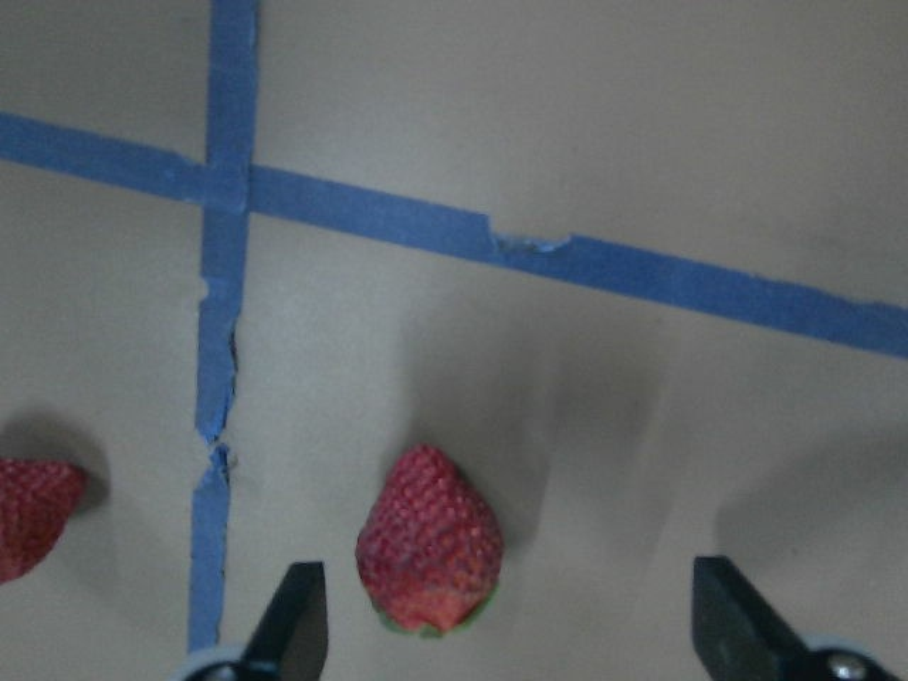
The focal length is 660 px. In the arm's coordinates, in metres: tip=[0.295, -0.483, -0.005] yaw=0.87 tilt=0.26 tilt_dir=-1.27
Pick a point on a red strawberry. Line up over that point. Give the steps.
Red strawberry: at (430, 546)
Going straight down, the gripper lands at: (506, 573)
Error right in the image ≈ -0.013 m
Error up in the image ≈ 0.025 m
Image right, in the arm's axes = (cos(yaw), sin(yaw)) = (cos(0.87), sin(0.87)) = (0.645, 0.764)
Image up, in the arm's axes = (-sin(yaw), cos(yaw)) = (-0.764, 0.645)
Move = error right · image right + error up · image up = -0.013 · (0.645, 0.764) + 0.025 · (-0.764, 0.645) = (-0.027, 0.006) m
New position = tip + move = (0.295, -0.483) + (-0.027, 0.006) = (0.268, -0.477) m
Distance to move = √((-0.027)² + 0.006²) = 0.028 m
Lined up before the move (within 0.02 m)? 0.028 ≥ 0.02, so no
